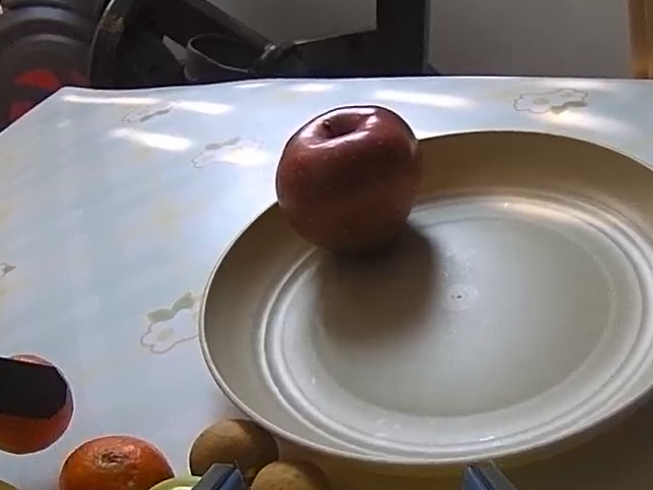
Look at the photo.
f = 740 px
In a mirror-image copy of this picture, where would the orange at <27, 430> be relative to the red apple: left or right?
right
Is the list [the red apple, the orange at <27, 430>] already sorted by image x from largest to smallest, with x growing rightward?
yes
